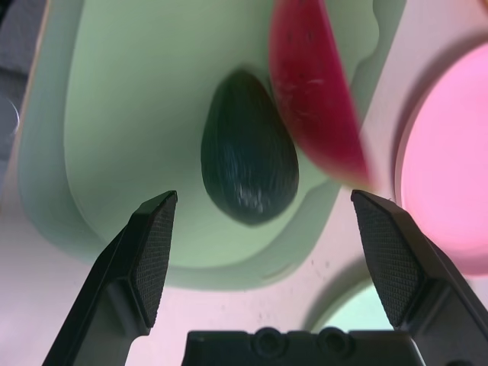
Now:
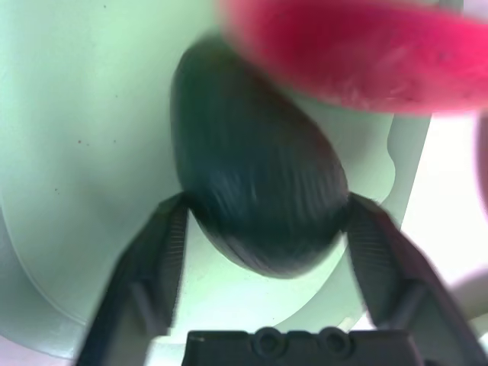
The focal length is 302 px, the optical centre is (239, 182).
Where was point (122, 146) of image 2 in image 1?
[153, 115]
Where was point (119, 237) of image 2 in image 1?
[140, 179]
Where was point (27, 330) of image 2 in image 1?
[60, 240]
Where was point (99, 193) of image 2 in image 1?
[132, 145]
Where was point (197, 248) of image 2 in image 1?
[193, 195]
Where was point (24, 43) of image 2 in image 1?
[100, 37]
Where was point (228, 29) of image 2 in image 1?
[236, 49]
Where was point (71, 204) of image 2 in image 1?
[111, 151]
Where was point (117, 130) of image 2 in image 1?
[151, 104]
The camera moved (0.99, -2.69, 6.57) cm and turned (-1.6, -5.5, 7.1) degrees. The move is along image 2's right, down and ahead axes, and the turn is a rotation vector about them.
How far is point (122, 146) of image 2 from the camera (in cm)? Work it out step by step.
Same point in image 1: (153, 115)
Lens distortion: small
Corrected for the turn = (153, 115) rotated by (1.6, 5.5, -7.1) degrees = (175, 117)
Shift in x = 175 − 122 = 53 px
Pixels from centre = 175 − 239 = -64 px
Depth = (focal length × move right − pixels from centre × move ahead) ÷ shift = (302 × 0.99 − (-64) × 6.57) ÷ 53 = (298.98 − (-420.48)) ÷ 53 = 719.46 ÷ 53 = 13.6 cm
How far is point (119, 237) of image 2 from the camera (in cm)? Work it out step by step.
Same point in image 1: (140, 179)
Lens distortion: small
Corrected for the turn = (140, 179) rotated by (1.6, 5.5, -7.1) degrees = (171, 181)
Shift in y = 181 − 237 = -56 px
Pixels from centre = 181 − 182 = -1 px
Depth = (focal length × move down − pixels from centre × move ahead) ÷ shift = (302 × (-2.69) − (-1) × 6.57) ÷ (-56) = (-812.38 − (-6.57)) ÷ (-56) = -805.81 ÷ (-56) = 14.4 cm
